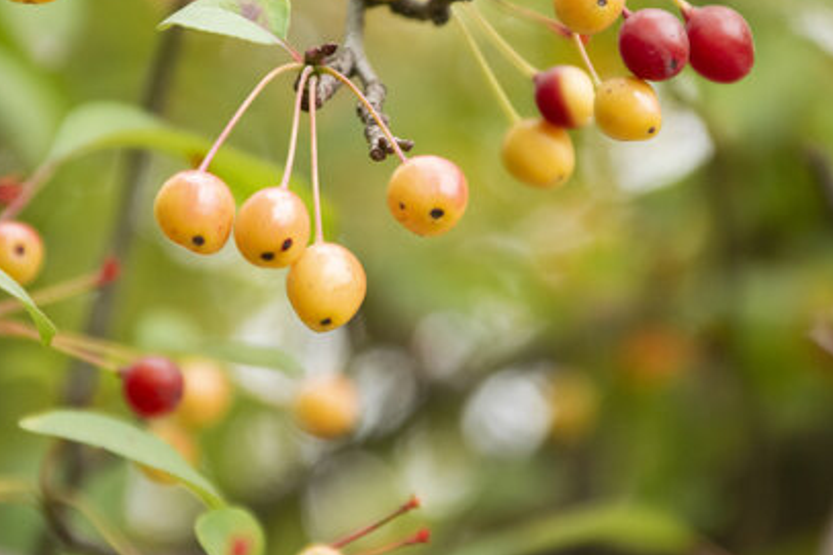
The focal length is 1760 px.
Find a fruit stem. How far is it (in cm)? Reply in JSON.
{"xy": [316, 166], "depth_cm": 21.7}
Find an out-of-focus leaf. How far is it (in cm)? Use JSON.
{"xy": [152, 136], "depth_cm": 27.5}
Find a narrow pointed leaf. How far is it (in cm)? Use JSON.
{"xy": [123, 445], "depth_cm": 23.2}
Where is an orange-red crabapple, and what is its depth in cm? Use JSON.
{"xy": [428, 195], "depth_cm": 21.8}
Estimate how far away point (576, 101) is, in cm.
23.8
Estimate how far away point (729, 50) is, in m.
0.23
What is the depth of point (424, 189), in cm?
21.8
